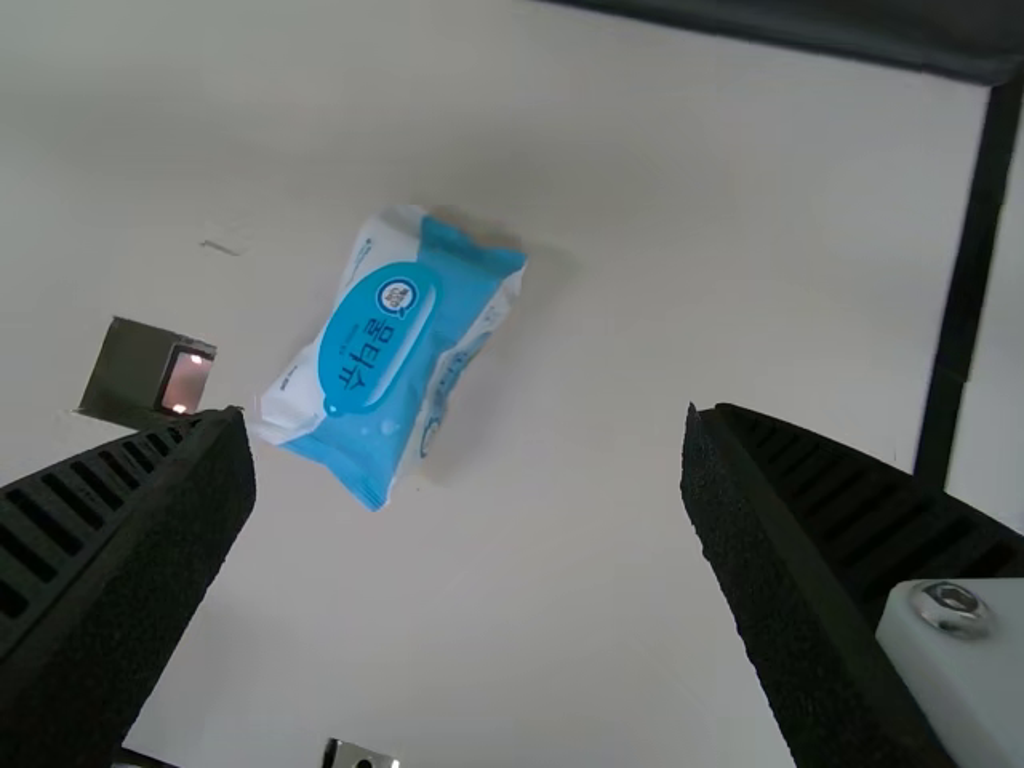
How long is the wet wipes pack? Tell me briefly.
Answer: My estimate is 14cm.
